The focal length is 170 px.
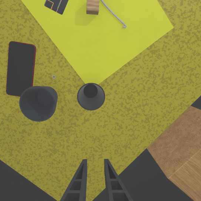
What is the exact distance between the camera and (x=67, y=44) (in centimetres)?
47.6

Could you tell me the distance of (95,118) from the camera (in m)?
0.531

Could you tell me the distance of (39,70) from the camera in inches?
19.24

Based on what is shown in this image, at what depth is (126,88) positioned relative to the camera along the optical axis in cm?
51.8

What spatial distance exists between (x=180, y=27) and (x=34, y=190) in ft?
5.432

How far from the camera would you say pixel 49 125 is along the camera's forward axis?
526mm

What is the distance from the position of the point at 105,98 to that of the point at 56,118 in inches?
6.51

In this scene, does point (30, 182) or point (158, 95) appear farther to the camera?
point (30, 182)

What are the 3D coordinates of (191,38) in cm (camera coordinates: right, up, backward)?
(26.1, 17.7, -50.1)

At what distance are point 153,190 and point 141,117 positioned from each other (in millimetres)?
1348

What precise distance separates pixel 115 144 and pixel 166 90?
23.2 centimetres

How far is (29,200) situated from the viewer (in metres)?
1.526

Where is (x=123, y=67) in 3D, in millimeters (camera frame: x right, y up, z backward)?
(68, 97, -504)

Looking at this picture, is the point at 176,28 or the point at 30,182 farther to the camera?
the point at 30,182

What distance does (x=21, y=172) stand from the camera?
55.3cm

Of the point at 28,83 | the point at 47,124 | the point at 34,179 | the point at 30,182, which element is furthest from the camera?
the point at 30,182

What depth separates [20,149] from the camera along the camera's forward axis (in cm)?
53.6
